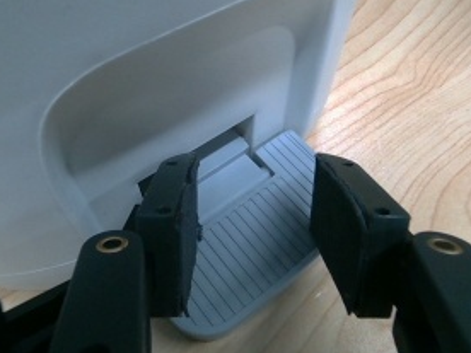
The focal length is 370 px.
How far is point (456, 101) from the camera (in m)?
0.157
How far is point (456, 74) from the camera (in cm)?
16.7
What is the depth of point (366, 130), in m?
0.149
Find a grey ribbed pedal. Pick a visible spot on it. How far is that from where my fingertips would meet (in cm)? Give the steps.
Where the fingertips would meet: pixel (251, 188), depth ≈ 11.4 cm
Grey ribbed pedal: pixel (256, 248), depth ≈ 9.8 cm
Forward = object depth - fingertip depth = 9.8 - 11.4 = -1.6 cm
Right of the fingertips ≈ 0.0 cm
Down from the fingertips ≈ 1.5 cm
Straight-line distance = √(forward² + right² + down²) = √((-1.6)² + 0.0² + 1.5²) = 2.2 cm
